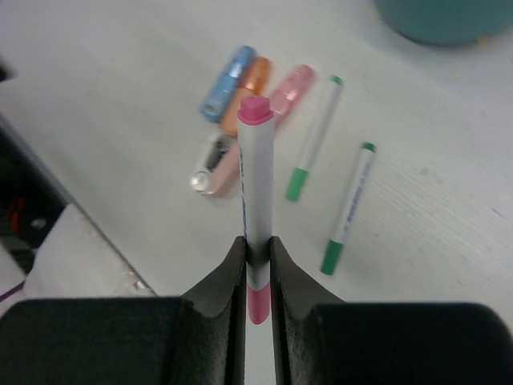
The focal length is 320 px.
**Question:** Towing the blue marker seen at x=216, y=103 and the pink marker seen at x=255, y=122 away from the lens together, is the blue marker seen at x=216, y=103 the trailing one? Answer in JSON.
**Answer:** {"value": "no"}

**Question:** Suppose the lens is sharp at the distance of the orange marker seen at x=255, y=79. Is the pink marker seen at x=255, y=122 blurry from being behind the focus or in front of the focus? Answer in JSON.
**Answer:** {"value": "in front of the focus"}

